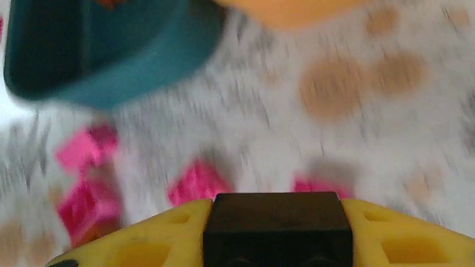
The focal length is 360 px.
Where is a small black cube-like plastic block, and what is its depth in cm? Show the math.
Position in the image: (279, 247)
Endpoints: (203, 248), (352, 248)
Size in the image = 352 - 203 = 149 px
Real size ≈ 2.9 cm
Depth = focal length · real size / size in the image = 360 · 2.9 / 149 = 7.0 cm
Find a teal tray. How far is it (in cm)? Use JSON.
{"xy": [78, 52], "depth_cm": 32.7}
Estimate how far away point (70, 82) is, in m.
0.306
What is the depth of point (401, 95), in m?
0.217
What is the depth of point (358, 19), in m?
0.246
